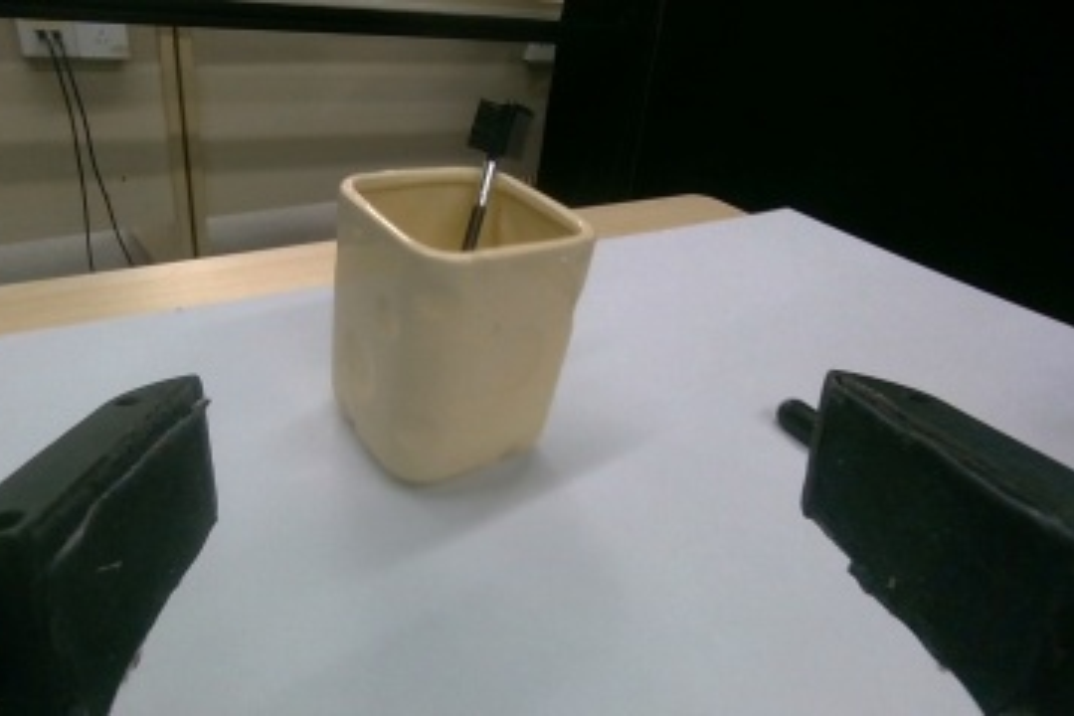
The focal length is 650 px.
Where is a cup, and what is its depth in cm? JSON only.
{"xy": [460, 344], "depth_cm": 22.8}
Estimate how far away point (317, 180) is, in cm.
157.9
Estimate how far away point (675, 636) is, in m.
0.228
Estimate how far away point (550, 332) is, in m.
0.252
